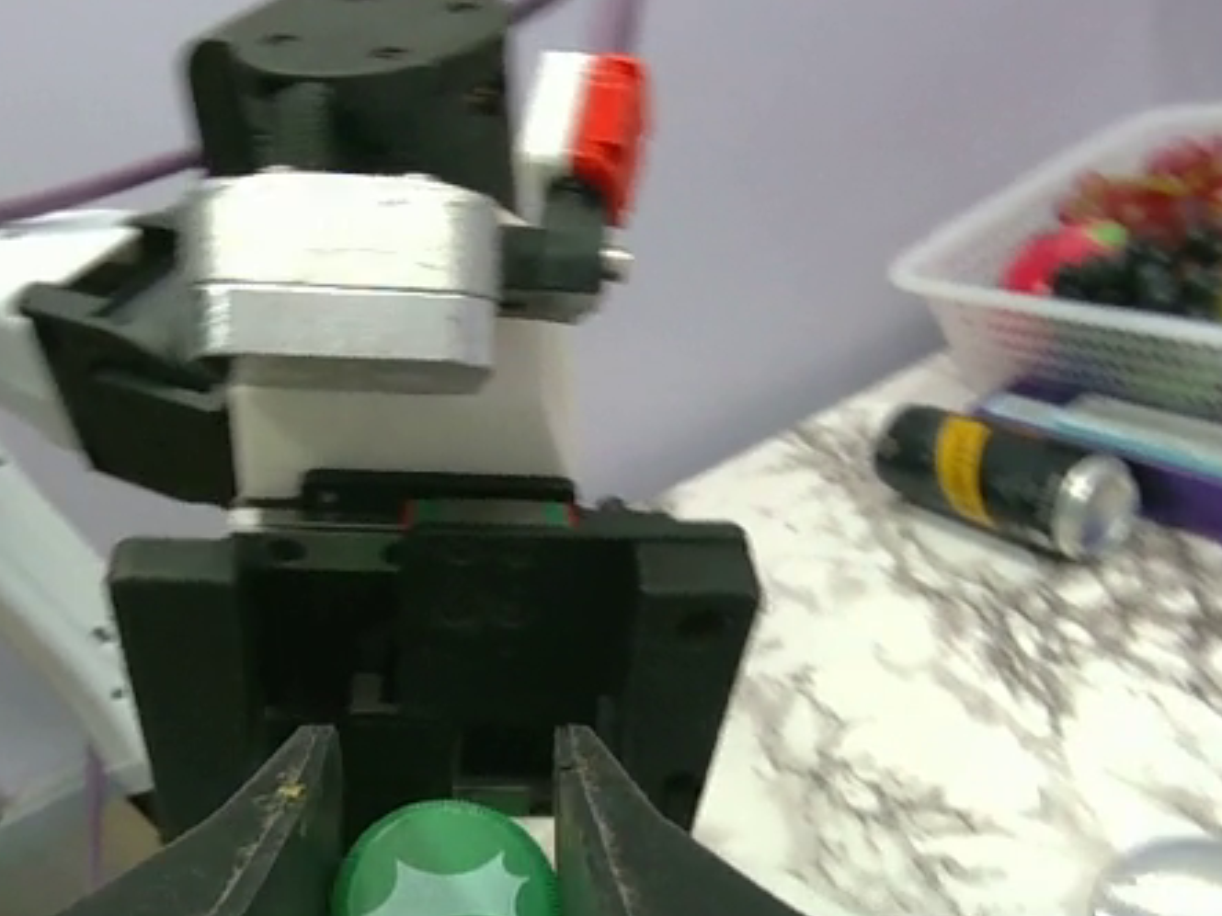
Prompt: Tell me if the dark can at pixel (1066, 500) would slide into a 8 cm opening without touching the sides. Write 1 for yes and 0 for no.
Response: 1

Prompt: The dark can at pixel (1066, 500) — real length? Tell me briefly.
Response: Around 14.9 cm, longest side.

